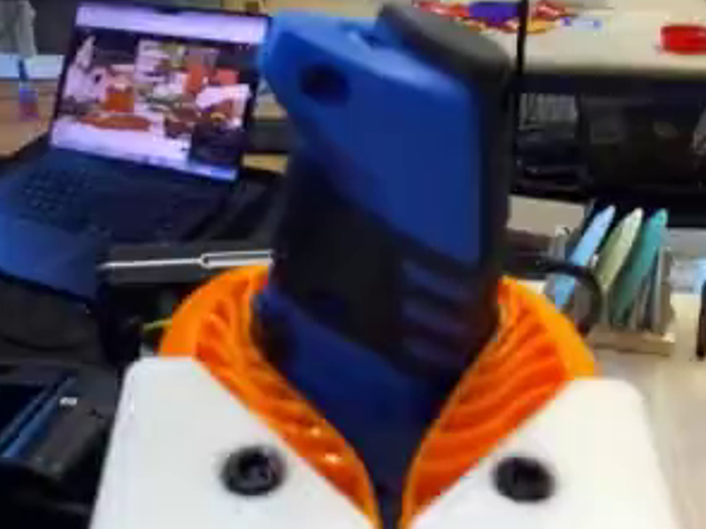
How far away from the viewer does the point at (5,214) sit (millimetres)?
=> Somewhere near 1049 millimeters.
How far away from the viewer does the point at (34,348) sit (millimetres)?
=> Somewhere near 2350 millimeters.
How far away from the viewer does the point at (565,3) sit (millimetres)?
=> Somewhere near 2710 millimeters.
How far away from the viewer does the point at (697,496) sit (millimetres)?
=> Somewhere near 623 millimeters.
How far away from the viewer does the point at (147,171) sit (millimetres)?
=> Somewhere near 1138 millimeters.
